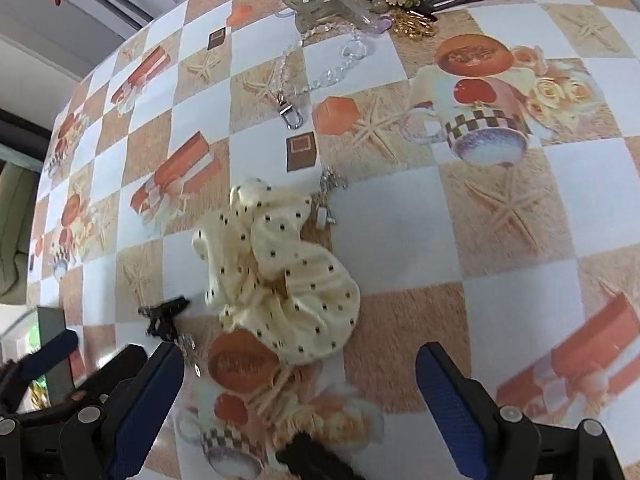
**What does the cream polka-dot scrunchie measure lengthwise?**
0.095 metres.

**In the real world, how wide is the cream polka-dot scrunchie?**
0.061 metres.

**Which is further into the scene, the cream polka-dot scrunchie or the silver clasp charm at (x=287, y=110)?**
The silver clasp charm.

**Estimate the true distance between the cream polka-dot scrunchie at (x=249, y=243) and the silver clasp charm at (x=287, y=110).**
0.106 metres.

